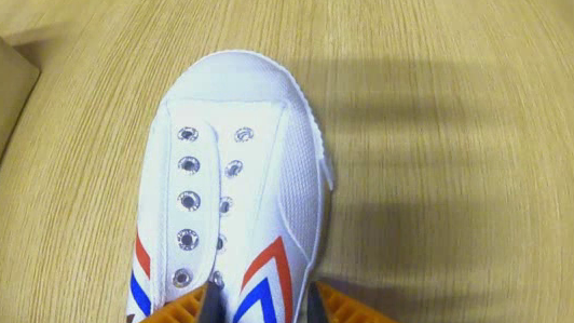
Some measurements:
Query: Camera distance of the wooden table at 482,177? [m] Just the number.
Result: 0.182
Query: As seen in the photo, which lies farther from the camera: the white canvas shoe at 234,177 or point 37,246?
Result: point 37,246
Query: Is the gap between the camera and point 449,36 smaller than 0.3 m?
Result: Yes.
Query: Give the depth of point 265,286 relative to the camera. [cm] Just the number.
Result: 13.0
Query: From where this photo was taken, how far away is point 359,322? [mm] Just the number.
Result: 112
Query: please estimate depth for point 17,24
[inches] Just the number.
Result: 11.5
